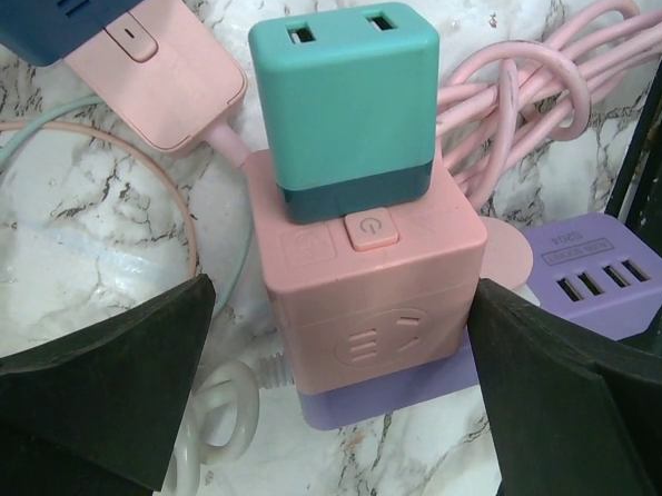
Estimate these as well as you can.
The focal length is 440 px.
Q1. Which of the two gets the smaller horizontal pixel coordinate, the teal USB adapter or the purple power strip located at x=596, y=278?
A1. the teal USB adapter

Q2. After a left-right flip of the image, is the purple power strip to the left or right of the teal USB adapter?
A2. left

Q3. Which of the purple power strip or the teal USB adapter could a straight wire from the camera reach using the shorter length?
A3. the teal USB adapter

